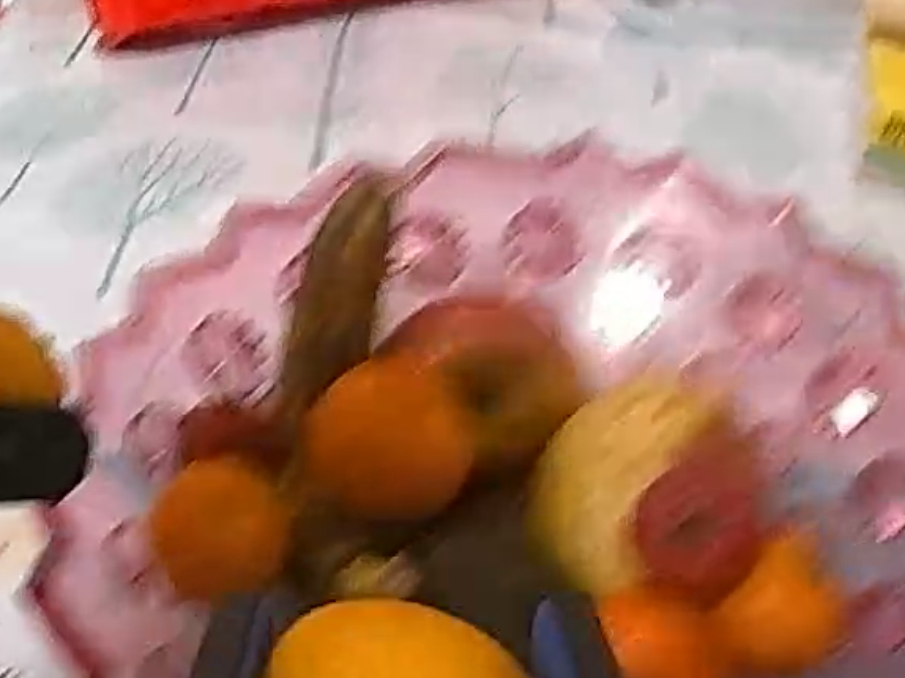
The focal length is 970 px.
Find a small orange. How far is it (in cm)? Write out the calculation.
Location: (219, 528)
Opposite edges: (159, 563), (279, 497)
Size in the image = √((279 - 159)² + (563 - 497)²) = 137 px
True size ≈ 3.7 cm
Distance = focal length × true size / size in the image = 970 × 3.7 / 137 = 26.2 cm
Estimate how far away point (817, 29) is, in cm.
53.9
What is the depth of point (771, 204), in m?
0.32
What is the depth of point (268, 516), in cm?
25.1
